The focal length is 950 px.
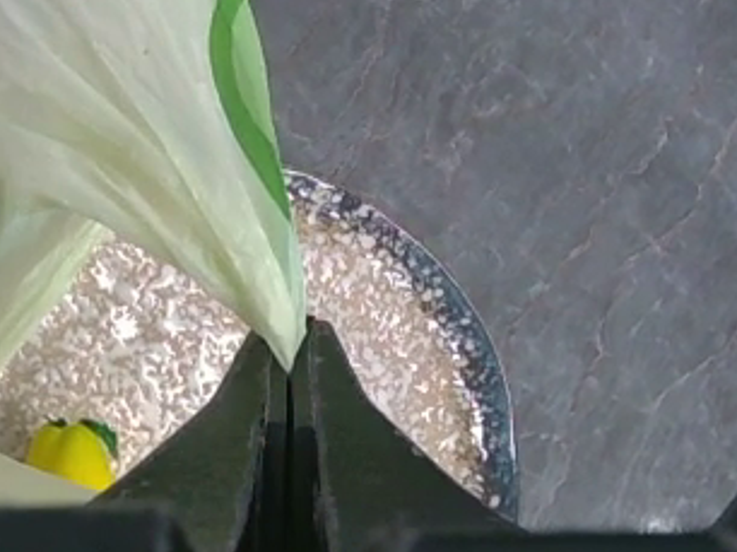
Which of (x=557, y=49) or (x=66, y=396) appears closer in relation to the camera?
(x=66, y=396)

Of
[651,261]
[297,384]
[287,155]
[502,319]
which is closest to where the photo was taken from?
[297,384]

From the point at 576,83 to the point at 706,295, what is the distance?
14.0cm

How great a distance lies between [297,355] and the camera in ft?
0.413

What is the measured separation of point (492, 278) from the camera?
46.9cm

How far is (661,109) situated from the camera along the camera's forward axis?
534 mm

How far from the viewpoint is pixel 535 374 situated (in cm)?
47.7

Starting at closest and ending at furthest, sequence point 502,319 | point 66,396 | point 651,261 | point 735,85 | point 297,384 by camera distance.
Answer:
1. point 297,384
2. point 66,396
3. point 502,319
4. point 651,261
5. point 735,85

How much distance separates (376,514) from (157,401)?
1.021ft

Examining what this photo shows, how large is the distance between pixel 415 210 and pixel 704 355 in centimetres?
19.5

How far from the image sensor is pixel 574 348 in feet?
1.608

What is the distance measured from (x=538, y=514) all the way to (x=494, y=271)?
12.0 centimetres

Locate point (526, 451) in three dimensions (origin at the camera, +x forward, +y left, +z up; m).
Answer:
(0.470, -0.076, -0.085)

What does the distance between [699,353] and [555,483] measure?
120 mm

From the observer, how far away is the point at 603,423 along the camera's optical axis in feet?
1.623

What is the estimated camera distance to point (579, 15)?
51.0 centimetres

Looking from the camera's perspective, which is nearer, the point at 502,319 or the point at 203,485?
the point at 203,485

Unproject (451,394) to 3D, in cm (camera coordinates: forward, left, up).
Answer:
(43.9, -3.7, -5.3)

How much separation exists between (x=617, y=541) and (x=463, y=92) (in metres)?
0.449

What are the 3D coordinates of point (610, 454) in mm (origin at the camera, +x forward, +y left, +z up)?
(495, -122, -90)

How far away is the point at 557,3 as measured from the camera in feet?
1.655

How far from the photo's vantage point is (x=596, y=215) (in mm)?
504

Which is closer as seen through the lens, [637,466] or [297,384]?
[297,384]
